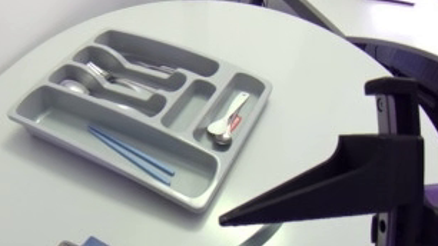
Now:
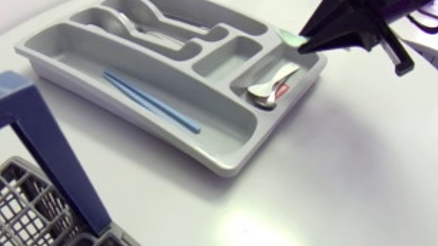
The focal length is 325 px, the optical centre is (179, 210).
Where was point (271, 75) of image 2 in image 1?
[225, 108]
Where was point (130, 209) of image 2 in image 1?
[134, 245]
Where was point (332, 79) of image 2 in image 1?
[279, 98]
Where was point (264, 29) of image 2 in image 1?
[216, 66]
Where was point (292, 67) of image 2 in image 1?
[243, 97]
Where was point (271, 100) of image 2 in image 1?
[227, 136]
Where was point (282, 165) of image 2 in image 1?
[240, 191]
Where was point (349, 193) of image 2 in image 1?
hidden
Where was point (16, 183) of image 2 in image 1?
out of view
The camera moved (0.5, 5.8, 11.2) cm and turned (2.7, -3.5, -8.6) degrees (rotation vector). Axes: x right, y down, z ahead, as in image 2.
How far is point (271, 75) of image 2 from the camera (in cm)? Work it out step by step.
Match in image 1: (225, 108)
Lens distortion: too large to triangulate
Estimated depth ≈ 40.8 cm
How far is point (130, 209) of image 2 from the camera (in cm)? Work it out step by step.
Match in image 1: (134, 245)
Lens distortion: small
Without the rotation = (134, 245) rotated by (-2.7, 3.5, 8.6) degrees = (148, 255)
Disparity in y = 255 - 209 = 46 px
Pixels from centre = 255 - 210 = 45 px
Depth = (focal length × move down - pixels from centre × move ahead) / disparity = (325 × 5.8 - 45 × 11.2) / 46 = (1885 - 504) / 46 = 1381 / 46 = 30.0 cm
